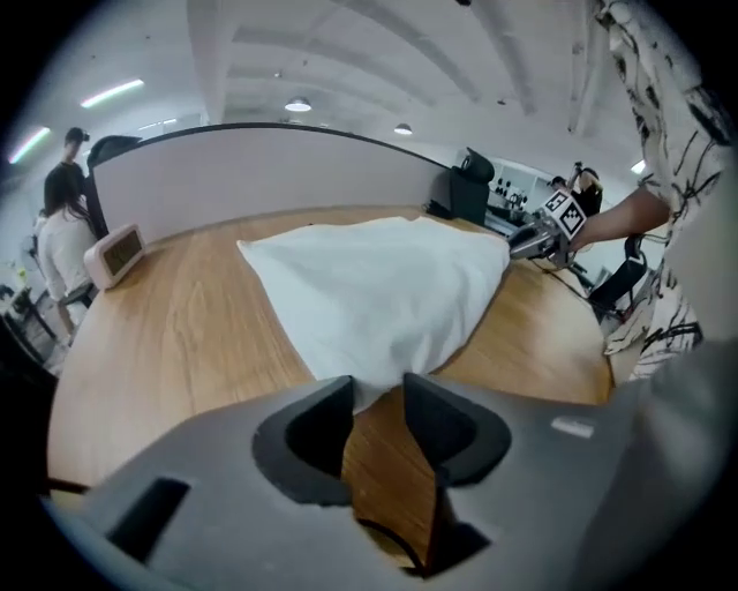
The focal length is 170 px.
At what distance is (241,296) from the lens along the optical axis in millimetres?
165

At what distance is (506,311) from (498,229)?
4.571 feet

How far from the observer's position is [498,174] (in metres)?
4.088

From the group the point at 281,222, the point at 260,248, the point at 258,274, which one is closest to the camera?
the point at 258,274

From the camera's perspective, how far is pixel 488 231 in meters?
0.663

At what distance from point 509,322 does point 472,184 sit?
1070mm

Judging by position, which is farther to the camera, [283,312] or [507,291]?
[507,291]

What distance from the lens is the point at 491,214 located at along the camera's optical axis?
1515 millimetres

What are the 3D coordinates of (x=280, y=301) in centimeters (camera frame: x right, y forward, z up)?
(-9.3, 16.0, -1.0)

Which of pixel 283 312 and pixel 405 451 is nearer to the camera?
pixel 405 451

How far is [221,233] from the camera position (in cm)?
29.5

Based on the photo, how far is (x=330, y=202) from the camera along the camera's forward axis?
55.0 centimetres

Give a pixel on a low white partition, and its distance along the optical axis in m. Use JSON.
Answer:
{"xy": [265, 173], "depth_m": 0.369}

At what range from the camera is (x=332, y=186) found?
520 millimetres

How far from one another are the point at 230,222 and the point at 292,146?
0.265 metres

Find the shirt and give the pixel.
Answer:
(379, 287)

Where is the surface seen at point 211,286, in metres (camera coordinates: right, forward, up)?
(-0.199, 0.167, 0.006)

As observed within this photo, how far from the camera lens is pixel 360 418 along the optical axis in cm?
9.7

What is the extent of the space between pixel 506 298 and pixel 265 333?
31.0cm
